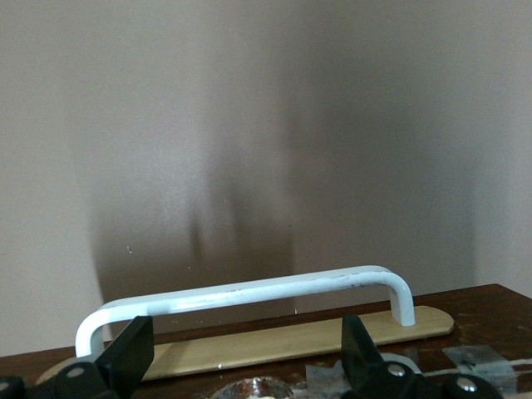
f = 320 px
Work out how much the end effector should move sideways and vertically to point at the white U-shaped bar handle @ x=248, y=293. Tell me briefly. 0.0 inches to the right and 0.7 inches up, then it's aligned.
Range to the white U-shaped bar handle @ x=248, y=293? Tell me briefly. The camera is 6.2 inches from the white U-shaped bar handle @ x=248, y=293.
